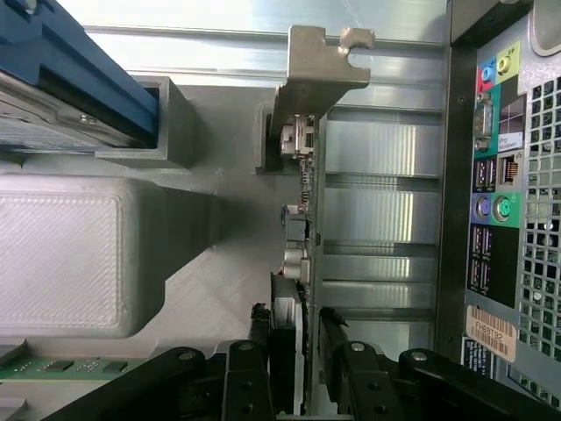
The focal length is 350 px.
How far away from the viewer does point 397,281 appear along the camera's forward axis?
0.211m

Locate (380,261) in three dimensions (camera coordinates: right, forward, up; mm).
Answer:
(61, 210, -29)

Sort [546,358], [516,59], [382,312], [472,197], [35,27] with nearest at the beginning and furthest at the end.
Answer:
[35,27], [546,358], [516,59], [472,197], [382,312]

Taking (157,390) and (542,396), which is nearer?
(157,390)

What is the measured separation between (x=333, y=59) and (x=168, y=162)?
0.112 m

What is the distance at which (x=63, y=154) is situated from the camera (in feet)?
0.629

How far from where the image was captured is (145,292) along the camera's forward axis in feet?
0.205

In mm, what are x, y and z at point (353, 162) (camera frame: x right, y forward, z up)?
(44, 207, 31)

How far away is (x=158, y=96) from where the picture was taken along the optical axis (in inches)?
6.27

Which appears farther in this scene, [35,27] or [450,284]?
[450,284]

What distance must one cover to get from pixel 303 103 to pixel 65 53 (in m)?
0.064

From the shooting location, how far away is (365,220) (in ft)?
0.684

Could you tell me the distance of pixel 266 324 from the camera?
12.7 centimetres

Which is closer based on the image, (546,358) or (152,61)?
(546,358)

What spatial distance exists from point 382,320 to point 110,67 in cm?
19.1

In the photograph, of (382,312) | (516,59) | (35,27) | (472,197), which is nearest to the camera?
(35,27)

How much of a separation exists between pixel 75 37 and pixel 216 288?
0.471 feet

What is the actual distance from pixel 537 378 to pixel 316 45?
0.522ft

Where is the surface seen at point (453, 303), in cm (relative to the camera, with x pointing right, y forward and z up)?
(9.8, 19.3, -5.0)

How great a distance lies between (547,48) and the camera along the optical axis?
0.142 metres

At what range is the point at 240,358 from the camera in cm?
9.4

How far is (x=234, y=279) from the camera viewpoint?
0.201 m

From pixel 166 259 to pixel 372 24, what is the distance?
193 millimetres
